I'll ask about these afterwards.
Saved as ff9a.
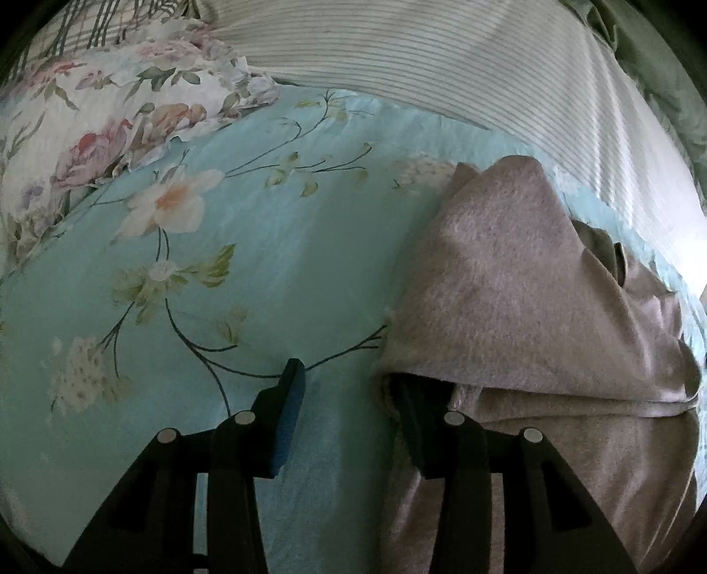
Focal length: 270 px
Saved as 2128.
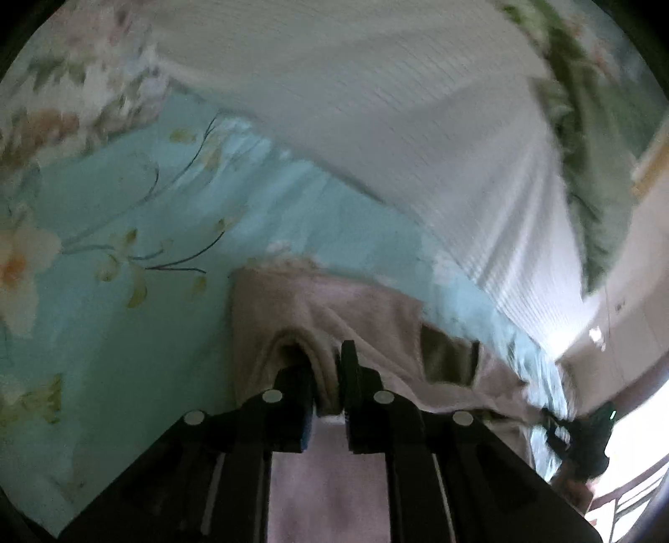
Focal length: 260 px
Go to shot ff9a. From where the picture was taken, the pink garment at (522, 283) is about 125 mm away.
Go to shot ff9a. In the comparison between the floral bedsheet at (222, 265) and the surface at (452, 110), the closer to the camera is the floral bedsheet at (222, 265).
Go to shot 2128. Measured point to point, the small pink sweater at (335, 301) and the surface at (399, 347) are 71 mm apart.
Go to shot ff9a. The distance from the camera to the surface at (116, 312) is 122 mm.
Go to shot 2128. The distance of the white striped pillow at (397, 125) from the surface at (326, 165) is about 97 mm.
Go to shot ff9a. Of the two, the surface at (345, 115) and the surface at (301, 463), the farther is the surface at (345, 115).
